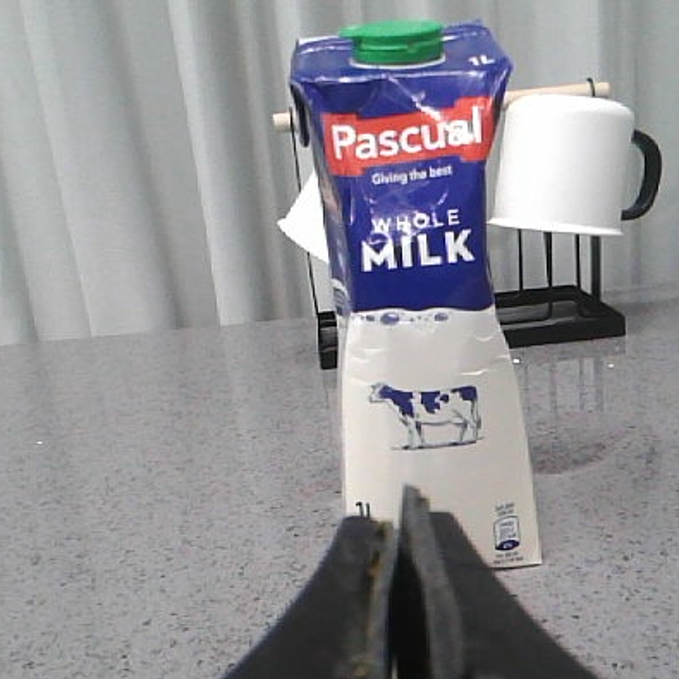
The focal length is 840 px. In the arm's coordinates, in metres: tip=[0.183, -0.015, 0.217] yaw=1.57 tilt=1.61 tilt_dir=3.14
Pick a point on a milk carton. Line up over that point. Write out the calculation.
Milk carton: pixel (425, 293)
Going straight down, the gripper lands: below the picture
Offset right in the picture ≈ 0.014 m
Offset up in the picture ≈ 0.173 m
Picture right, in the arm's axes = (cos(yaw), sin(yaw)) = (cos(1.57), sin(1.57)) = (0.001, 1.000)
Picture up, in the arm's axes = (-sin(yaw), cos(yaw)) = (-1.000, 0.001)
Move = offset right · picture right + offset up · picture up = 0.014 · (0.001, 1.000) + 0.173 · (-1.000, 0.001) = (-0.173, 0.014) m
Goal = tip + move = (0.183, -0.015) + (-0.173, 0.014) = (0.010, -0.001) m
Distance to move = √((-0.173)² + 0.014²) = 0.174 m
Lined up before the move (within 0.02 m)? 0.174 ≥ 0.02, so no
